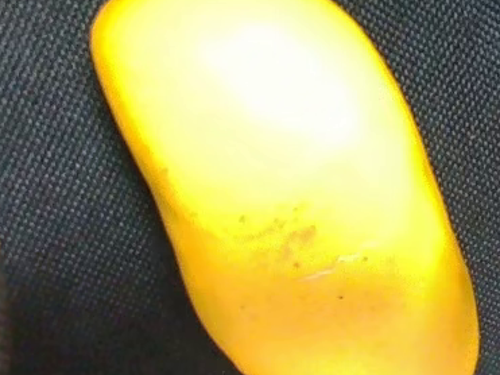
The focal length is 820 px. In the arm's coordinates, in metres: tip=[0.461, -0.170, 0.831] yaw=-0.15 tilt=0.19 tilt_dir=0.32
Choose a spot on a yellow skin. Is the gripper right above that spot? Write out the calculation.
Yellow skin: pixel (260, 112)
Spot straight below the gripper: (269, 178)
Error right in the image ~ -0.001 m
Error up in the image ~ 0.012 m
Image right, in the arm's axes = (cos(yaw), sin(yaw)) = (cos(-0.15), sin(-0.15)) = (0.989, -0.149)
Image up, in the arm's axes = (-sin(yaw), cos(yaw)) = (0.149, 0.989)
Move = error right * image right + error up * image up = -0.001 * (0.989, -0.149) + 0.012 * (0.149, 0.989) = (0.001, 0.012) m
Target = tip + move = (0.461, -0.170) + (0.001, 0.012) = (0.462, -0.158) m
Distance to move = sqrt(0.001**2 + 0.012**2) = 0.012 m
Lined up (within 0.02 m)? 0.012 < 0.02, so yes
